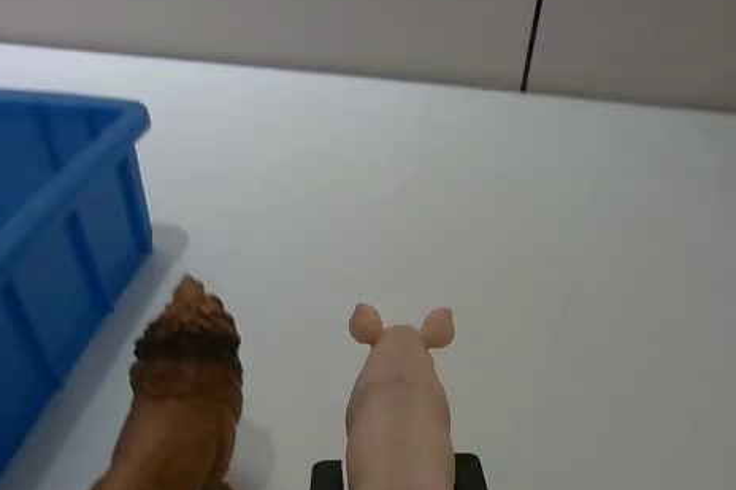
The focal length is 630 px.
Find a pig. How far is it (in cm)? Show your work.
Position in the image: (394, 413)
Endpoints: (346, 456), (452, 456)
Apparent size = 452 - 346 = 106 px
Actual size: about 2.6 cm
Distance from the camera = focal length * actual size / apparent size = 630 * 2.6 / 106 = 15.5 cm
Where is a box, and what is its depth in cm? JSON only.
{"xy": [30, 278], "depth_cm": 21.8}
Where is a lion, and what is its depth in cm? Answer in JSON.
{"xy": [165, 444], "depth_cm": 17.2}
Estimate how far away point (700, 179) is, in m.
0.407
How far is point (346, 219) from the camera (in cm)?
35.6
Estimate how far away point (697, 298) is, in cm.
31.8
